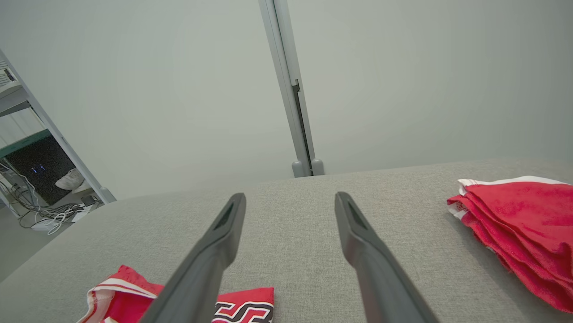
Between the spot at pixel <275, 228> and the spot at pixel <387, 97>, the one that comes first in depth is the spot at pixel <275, 228>.
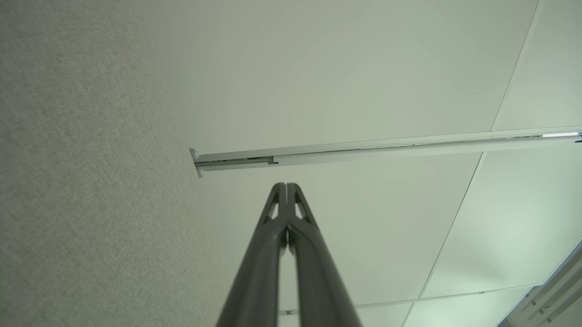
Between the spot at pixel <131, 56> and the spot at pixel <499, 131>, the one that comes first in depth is the spot at pixel <131, 56>.
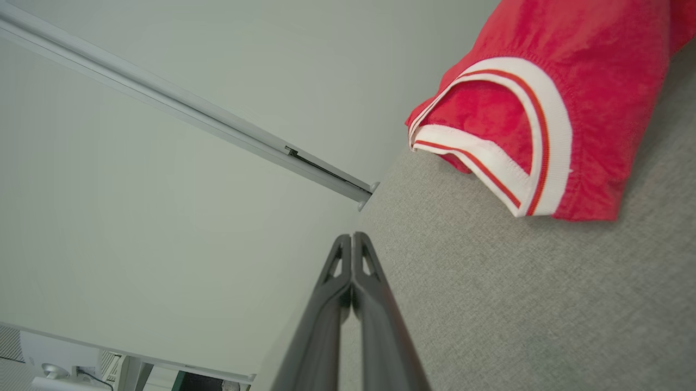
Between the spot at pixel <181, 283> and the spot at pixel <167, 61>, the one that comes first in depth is the spot at pixel <167, 61>.
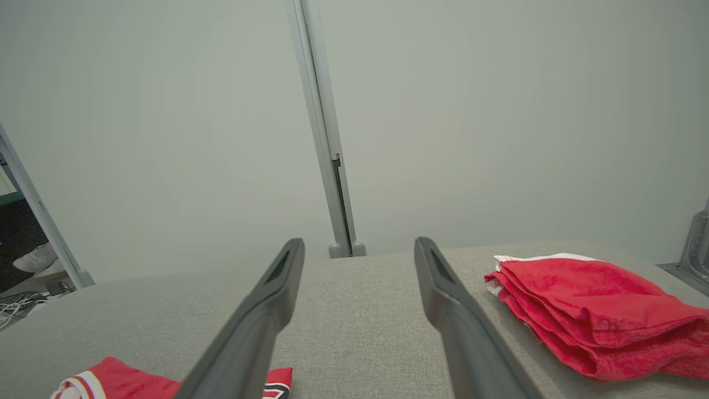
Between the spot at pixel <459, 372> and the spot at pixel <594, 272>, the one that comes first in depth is the spot at pixel <459, 372>.
